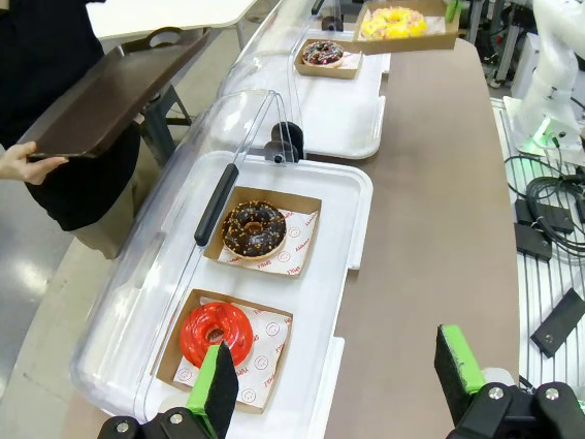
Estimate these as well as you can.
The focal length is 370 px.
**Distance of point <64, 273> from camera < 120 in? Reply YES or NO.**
YES

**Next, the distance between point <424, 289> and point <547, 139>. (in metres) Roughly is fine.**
Just about 0.64 m.

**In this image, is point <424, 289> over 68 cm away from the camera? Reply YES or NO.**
NO

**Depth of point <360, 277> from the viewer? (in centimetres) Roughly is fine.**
That's 51 cm.

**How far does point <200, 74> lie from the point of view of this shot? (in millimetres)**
Point <200, 74> sits about 2425 mm away.

